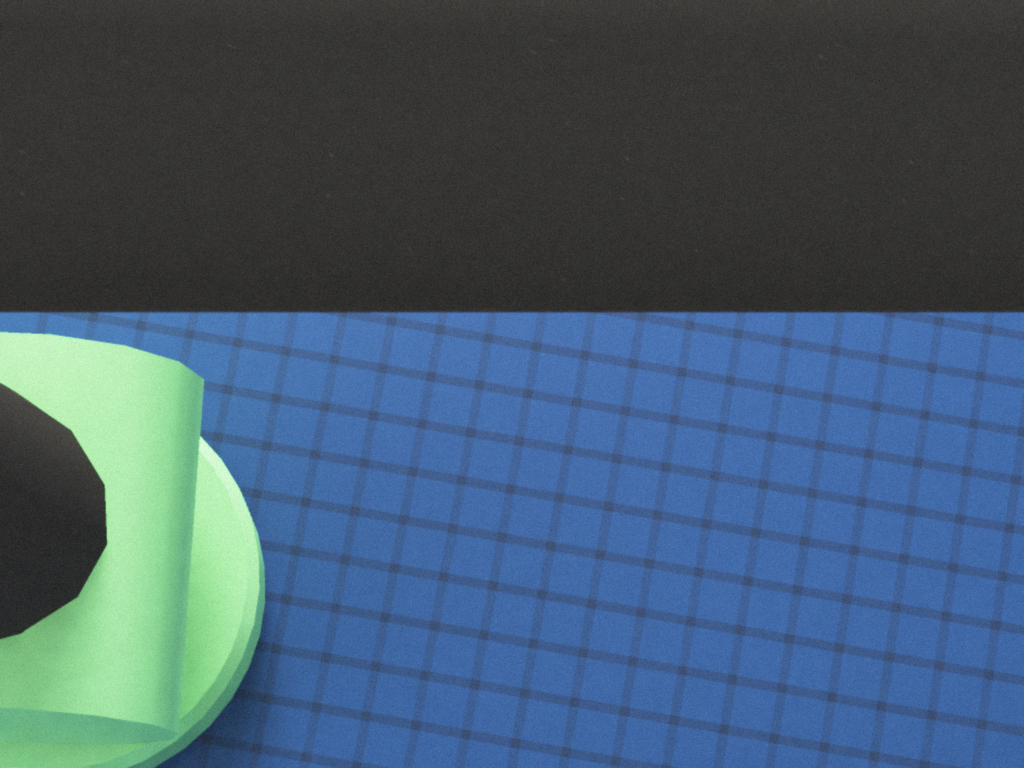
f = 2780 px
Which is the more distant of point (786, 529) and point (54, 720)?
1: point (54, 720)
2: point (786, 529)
2
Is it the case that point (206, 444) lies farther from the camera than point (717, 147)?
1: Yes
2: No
1
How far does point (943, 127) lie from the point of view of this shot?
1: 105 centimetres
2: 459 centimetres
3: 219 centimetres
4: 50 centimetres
4
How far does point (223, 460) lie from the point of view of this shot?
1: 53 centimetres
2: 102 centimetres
2
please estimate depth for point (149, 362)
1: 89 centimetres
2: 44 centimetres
1
